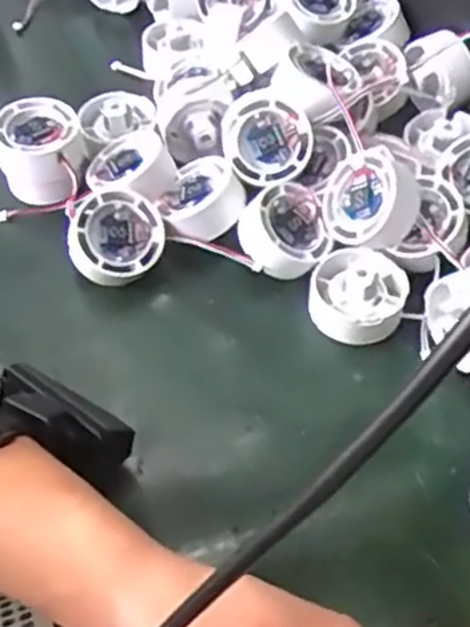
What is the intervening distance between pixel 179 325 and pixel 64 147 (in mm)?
134

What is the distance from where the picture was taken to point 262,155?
473mm

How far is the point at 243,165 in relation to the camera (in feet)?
1.539

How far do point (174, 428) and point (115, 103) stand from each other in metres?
0.232

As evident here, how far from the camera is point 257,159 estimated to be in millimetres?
471

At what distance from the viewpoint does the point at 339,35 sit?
574 mm

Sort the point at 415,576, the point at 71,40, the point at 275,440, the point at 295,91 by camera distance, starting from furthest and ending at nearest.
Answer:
the point at 71,40 → the point at 295,91 → the point at 275,440 → the point at 415,576

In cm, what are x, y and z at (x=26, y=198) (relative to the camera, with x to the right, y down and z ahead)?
(-13.3, -7.3, 48.7)

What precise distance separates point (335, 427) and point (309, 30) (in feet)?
0.964

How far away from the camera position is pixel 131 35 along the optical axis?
65.1 centimetres

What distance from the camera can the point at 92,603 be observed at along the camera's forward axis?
28.2cm

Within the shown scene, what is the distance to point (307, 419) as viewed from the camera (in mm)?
427

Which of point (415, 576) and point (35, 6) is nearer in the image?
point (415, 576)

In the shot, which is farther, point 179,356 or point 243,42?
point 243,42

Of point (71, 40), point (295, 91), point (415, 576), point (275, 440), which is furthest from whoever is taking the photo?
point (71, 40)

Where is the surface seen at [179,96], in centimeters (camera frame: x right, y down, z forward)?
(-3.7, -14.2, 50.8)

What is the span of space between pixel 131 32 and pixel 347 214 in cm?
30.4

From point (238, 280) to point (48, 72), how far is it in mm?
327

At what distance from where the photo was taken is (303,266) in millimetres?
454

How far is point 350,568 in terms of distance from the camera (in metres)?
0.381

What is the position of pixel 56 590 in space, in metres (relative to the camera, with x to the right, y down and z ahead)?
(-0.066, 0.103, 0.285)

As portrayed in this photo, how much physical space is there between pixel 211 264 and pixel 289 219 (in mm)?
53

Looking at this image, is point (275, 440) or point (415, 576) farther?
point (275, 440)
